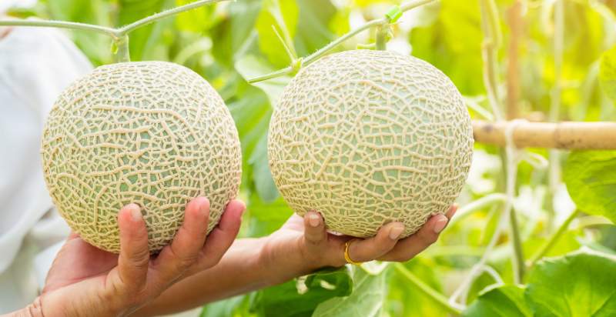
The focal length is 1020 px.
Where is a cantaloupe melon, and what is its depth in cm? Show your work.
Pixel: (369, 141)
Edges: (268, 141), (473, 142)
Span in the image = √((473 − 268)² + (142 − 141)²) = 205 px
Actual span ≈ 14.5 cm
Distance = focal length × actual span ÷ span in the image = 1020 × 14.5 ÷ 205 = 72.1 cm
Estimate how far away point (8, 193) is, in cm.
98.5
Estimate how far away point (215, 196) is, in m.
0.747
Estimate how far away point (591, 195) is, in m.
0.885
